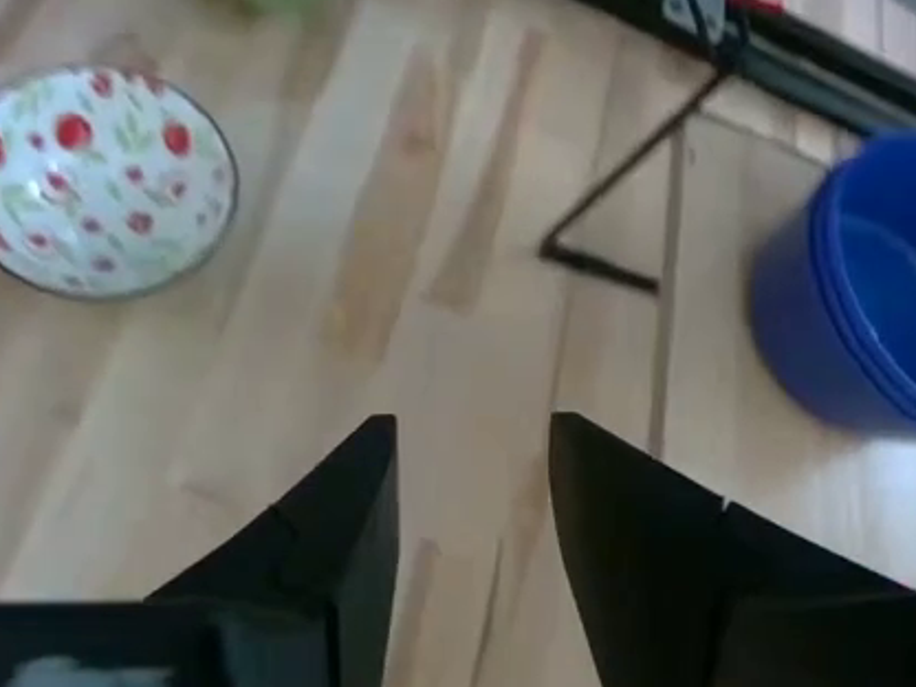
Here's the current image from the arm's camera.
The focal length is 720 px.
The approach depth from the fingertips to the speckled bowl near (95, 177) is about 27.7cm.
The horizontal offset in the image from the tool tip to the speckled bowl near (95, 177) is 18.0cm to the left.
